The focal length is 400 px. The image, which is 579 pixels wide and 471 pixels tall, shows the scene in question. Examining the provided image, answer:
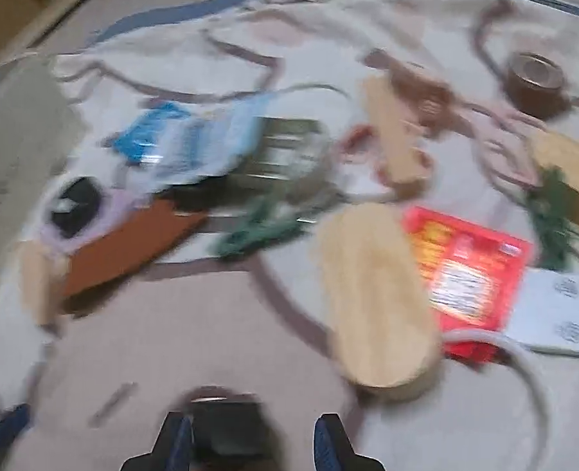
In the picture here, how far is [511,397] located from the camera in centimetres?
13.4

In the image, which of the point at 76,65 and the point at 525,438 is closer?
the point at 525,438

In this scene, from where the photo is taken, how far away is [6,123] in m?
0.267

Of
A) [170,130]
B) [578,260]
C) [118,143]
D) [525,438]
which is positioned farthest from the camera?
[118,143]

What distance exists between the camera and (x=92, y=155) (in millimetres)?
333

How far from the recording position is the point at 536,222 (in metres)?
0.172

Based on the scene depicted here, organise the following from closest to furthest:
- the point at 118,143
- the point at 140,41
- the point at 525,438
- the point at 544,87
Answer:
the point at 525,438 < the point at 544,87 < the point at 118,143 < the point at 140,41

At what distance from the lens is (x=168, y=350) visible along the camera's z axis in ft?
0.637

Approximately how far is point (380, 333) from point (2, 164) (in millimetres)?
319

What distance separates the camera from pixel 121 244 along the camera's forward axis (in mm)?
237

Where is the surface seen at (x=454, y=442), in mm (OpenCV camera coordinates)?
(68, 77, 131)

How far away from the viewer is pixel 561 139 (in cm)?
17.3

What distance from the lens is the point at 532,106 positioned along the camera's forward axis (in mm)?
209

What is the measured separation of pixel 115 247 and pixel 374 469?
0.210 metres

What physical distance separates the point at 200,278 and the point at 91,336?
8.0 centimetres

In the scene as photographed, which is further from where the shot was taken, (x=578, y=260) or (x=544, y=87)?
(x=544, y=87)

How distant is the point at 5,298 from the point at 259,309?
0.237m

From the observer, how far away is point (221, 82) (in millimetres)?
325

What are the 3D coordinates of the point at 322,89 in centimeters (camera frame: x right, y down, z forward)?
(2.5, -10.7, 27.7)

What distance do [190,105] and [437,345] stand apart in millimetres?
279

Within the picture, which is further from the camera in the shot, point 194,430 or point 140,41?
point 140,41

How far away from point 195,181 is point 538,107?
21.8 centimetres

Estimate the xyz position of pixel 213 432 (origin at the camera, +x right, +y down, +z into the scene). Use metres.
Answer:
(-0.029, 0.075, 0.137)
